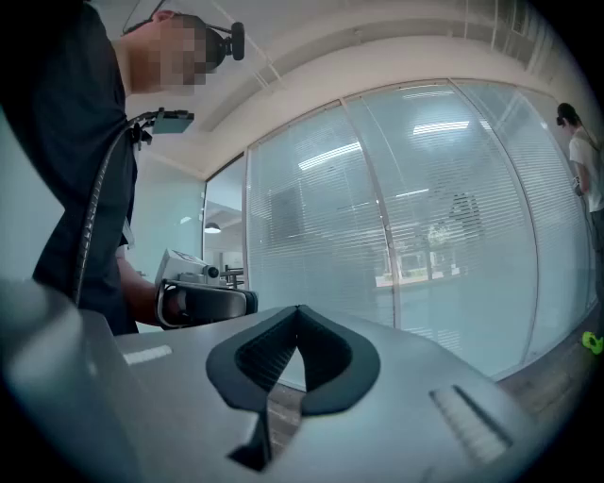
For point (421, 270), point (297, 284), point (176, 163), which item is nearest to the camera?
point (421, 270)

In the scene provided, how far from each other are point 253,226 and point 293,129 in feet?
3.172

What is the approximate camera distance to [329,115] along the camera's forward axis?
97.7 cm

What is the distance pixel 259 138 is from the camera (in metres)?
1.301

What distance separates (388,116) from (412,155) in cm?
38.0

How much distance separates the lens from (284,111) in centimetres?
118.3

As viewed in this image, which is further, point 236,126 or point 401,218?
point 236,126

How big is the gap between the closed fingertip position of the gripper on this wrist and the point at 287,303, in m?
0.934

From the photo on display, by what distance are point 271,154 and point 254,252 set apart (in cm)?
90.9

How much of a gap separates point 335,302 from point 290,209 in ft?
2.291

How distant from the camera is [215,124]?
184.8 cm

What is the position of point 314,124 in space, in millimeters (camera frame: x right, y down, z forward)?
(126, -963, 1034)

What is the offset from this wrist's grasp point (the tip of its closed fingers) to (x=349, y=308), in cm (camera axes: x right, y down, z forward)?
(29.4, 35.8, 64.6)

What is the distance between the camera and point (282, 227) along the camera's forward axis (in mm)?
1042

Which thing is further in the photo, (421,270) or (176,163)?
(176,163)

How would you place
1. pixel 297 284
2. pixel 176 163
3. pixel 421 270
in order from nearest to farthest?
pixel 421 270, pixel 297 284, pixel 176 163

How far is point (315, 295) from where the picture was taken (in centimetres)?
86.1

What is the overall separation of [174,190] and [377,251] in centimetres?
227.2

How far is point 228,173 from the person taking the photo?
1.614 m

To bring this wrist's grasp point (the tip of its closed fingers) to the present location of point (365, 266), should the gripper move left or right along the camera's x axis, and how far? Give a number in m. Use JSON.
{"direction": "right", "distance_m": 0.379}

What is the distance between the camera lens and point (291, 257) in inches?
38.59

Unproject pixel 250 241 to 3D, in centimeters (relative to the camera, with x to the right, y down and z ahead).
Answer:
(-42.0, 3.2, 117.2)

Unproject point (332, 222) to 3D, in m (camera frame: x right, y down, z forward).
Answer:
(0.205, -0.095, 0.882)

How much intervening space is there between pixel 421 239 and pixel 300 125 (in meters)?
1.297

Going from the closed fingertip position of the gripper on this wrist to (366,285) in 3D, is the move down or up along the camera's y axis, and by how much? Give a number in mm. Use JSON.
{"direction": "down", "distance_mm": 219}

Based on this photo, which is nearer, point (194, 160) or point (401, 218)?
point (401, 218)

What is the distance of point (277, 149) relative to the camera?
3.872 feet
